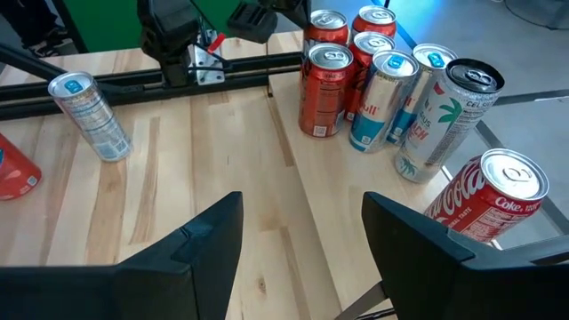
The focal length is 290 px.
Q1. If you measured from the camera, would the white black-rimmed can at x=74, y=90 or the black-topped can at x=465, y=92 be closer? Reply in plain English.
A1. It's the black-topped can.

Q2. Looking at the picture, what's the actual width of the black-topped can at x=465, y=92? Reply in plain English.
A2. My estimate is 2.1 inches.

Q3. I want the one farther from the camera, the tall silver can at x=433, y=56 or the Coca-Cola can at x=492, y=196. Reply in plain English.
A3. The tall silver can lies farther out.

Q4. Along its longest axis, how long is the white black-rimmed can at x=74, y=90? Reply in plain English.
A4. Roughly 5.5 inches at its longest.

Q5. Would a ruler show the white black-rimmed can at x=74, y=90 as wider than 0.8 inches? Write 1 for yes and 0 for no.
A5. 1

